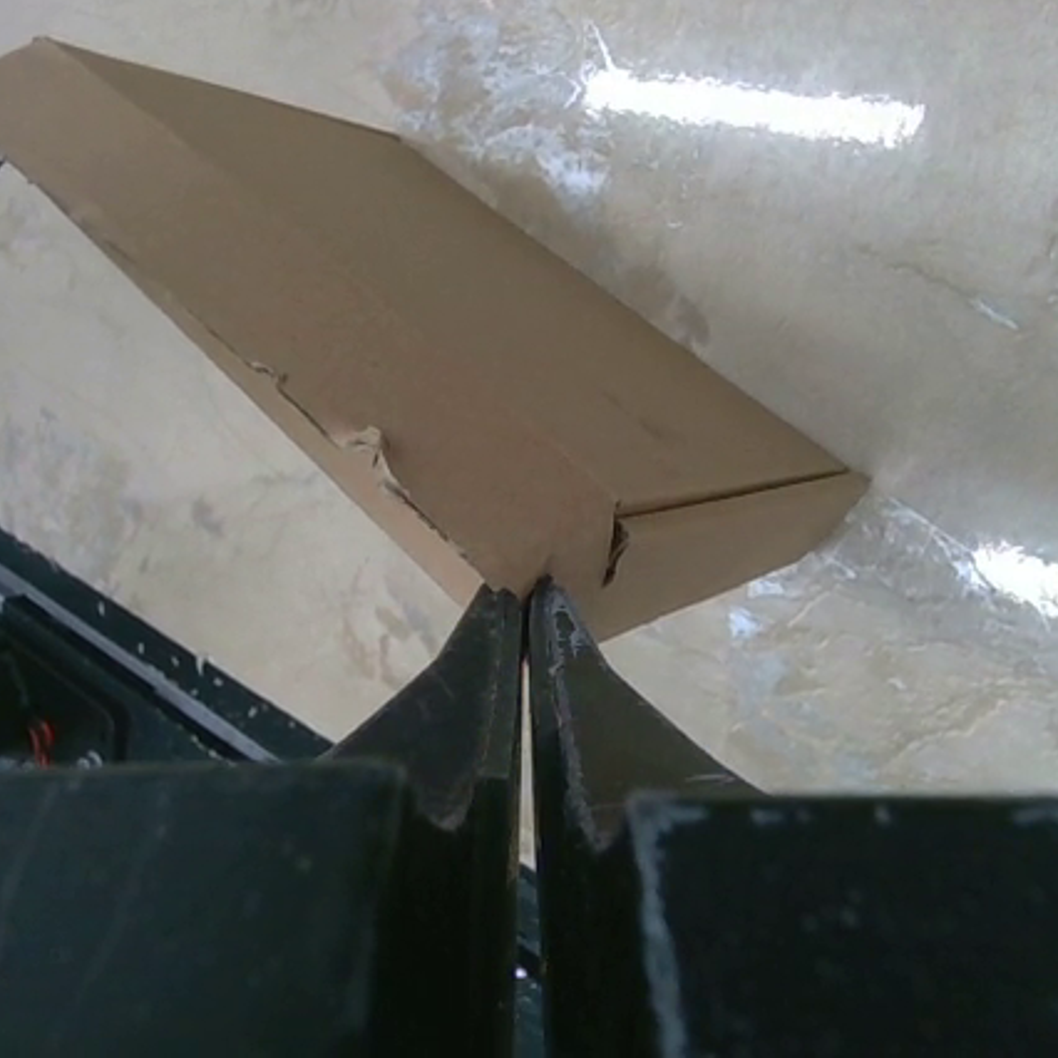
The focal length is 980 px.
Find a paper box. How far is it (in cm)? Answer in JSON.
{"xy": [393, 351], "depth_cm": 18.4}
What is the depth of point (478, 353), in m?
0.20
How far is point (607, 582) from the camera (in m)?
0.17
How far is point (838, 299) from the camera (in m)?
0.26
